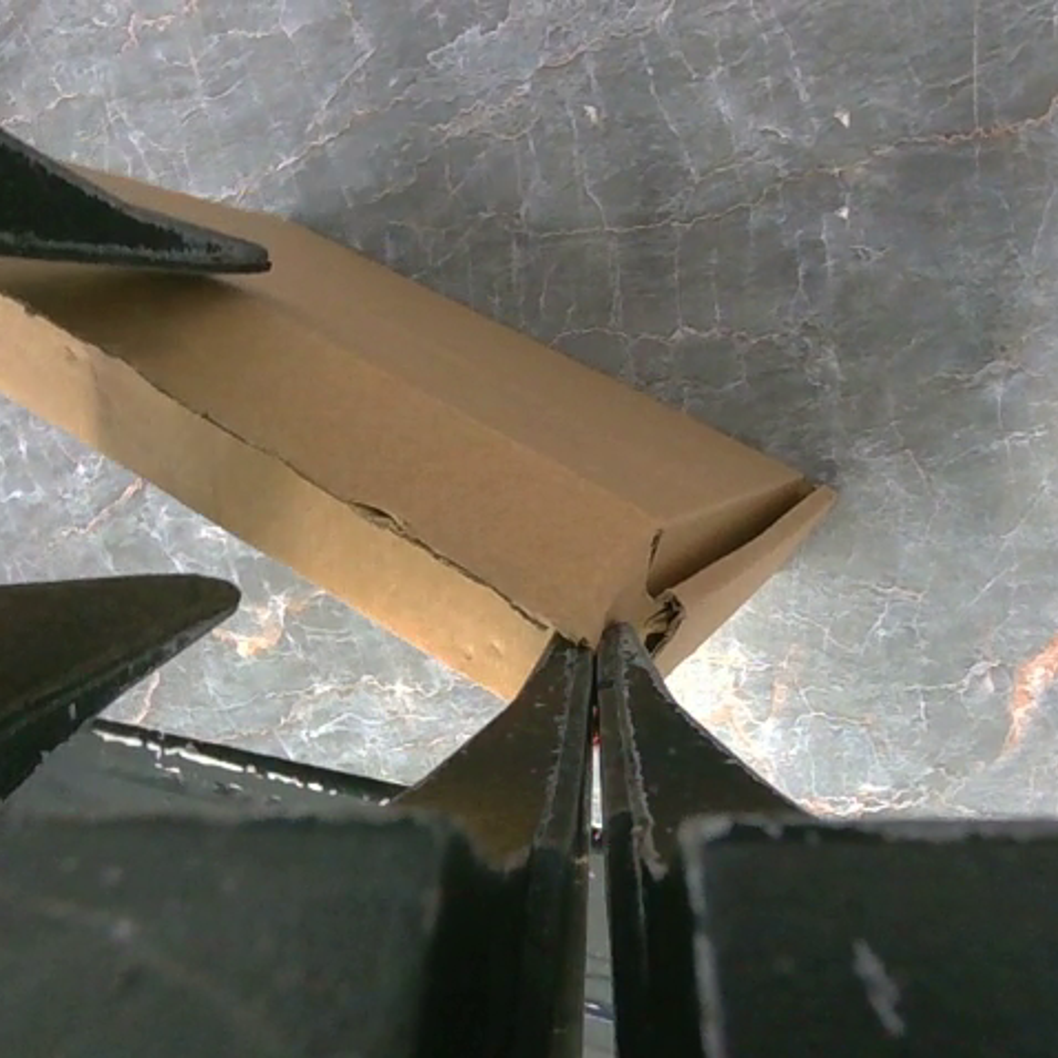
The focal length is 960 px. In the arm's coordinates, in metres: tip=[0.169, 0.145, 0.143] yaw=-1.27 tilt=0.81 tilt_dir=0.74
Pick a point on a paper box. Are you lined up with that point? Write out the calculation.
Paper box: at (470, 485)
Going straight down, the gripper lands at: (799, 514)
Gap right in the image ≈ -0.024 m
Gap up in the image ≈ 0.023 m
Image right, in the arm's axes = (cos(yaw), sin(yaw)) = (cos(-1.27), sin(-1.27)) = (0.296, -0.955)
Image up, in the arm's axes = (-sin(yaw), cos(yaw)) = (0.955, 0.296)
Move = gap right × image right + gap up × image up = -0.024 × (0.296, -0.955) + 0.023 × (0.955, 0.296) = (0.015, 0.030) m
Target = tip + move = (0.169, 0.145) + (0.015, 0.030) = (0.184, 0.175) m
Length of the move = √(0.015² + 0.030²) = 0.034 m
Lined up (within 0.02 m)? 0.034 ≥ 0.02, so no
